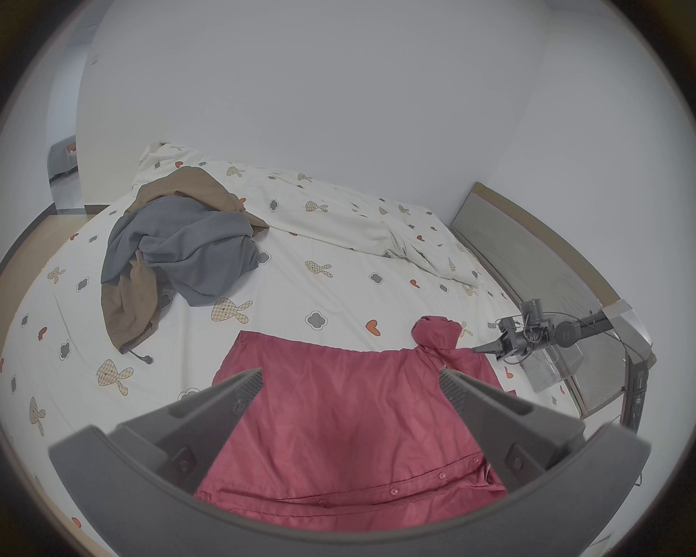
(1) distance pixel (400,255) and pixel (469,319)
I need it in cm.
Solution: roughly 33.4 cm
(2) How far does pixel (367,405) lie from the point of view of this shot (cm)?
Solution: roughly 27.3 cm
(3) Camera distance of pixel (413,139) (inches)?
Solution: roughly 34.6 in
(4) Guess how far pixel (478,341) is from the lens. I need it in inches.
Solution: roughly 19.3 in
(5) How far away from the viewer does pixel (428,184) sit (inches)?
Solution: roughly 42.7 in
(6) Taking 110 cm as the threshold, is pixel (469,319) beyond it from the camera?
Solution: no
